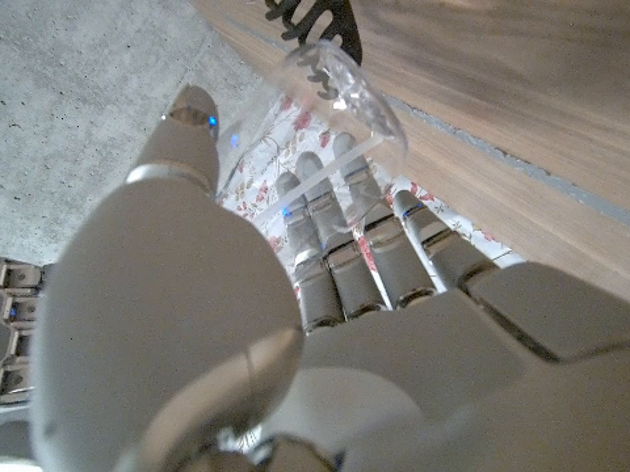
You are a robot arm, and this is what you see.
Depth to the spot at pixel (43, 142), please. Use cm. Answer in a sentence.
The z-distance from the camera to the spot at pixel (43, 142) is 63.3 centimetres.
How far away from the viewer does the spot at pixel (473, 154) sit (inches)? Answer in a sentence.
The range from the camera to the spot at pixel (473, 154) is 10.1 inches.
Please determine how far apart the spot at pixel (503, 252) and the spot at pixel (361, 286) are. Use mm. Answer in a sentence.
The distance of the spot at pixel (503, 252) from the spot at pixel (361, 286) is about 423 millimetres.
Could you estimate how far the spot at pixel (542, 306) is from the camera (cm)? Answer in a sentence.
The camera sees the spot at pixel (542, 306) at a depth of 6.1 centimetres.
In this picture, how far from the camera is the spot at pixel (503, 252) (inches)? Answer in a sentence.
The spot at pixel (503, 252) has a depth from the camera of 17.5 inches.
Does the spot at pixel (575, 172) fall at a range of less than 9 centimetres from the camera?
Nope
